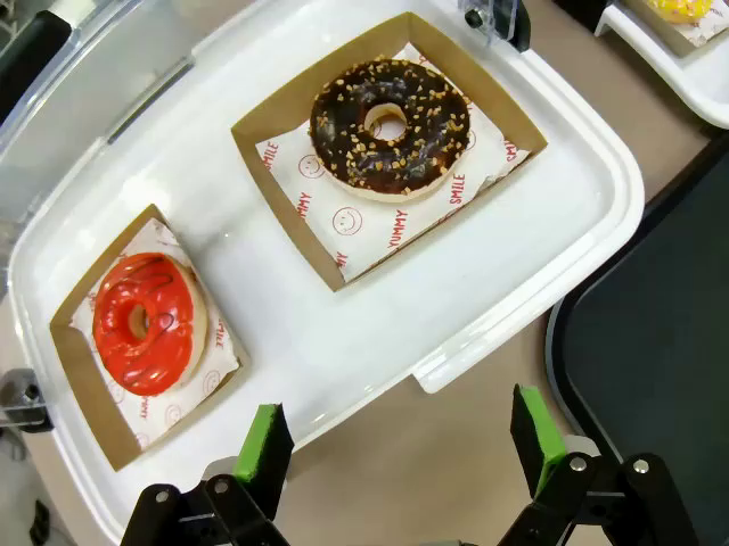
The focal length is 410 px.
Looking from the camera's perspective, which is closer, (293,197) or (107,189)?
(293,197)

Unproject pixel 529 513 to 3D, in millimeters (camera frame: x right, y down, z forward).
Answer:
(35, 50, 74)

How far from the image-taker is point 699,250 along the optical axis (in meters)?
0.207

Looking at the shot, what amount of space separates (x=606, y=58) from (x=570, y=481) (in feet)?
0.955

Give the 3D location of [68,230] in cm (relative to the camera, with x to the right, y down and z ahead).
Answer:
(-26.7, -4.4, 30.4)

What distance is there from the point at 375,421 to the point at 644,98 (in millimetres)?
288

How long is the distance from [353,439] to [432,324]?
85 millimetres

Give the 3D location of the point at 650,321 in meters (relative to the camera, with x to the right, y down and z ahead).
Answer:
(0.176, 0.026, 0.211)

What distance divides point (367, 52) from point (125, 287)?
22.1cm

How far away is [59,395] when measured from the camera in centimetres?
27.5

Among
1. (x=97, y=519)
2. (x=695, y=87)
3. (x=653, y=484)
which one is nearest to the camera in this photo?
(x=653, y=484)

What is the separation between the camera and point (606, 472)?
8.8 cm

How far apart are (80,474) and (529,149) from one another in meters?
0.415

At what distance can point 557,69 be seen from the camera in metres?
0.246

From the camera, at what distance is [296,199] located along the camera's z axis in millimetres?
256

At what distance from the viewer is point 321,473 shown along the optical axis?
239 mm

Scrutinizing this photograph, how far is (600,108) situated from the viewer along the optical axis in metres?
0.235

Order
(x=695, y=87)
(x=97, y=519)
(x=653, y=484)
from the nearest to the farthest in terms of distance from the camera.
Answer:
(x=653, y=484) < (x=695, y=87) < (x=97, y=519)

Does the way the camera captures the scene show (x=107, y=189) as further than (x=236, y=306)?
Yes

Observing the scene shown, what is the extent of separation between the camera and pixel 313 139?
0.749 ft

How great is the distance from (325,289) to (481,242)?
9.7 centimetres

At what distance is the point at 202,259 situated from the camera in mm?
270

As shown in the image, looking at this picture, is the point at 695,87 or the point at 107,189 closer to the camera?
the point at 695,87
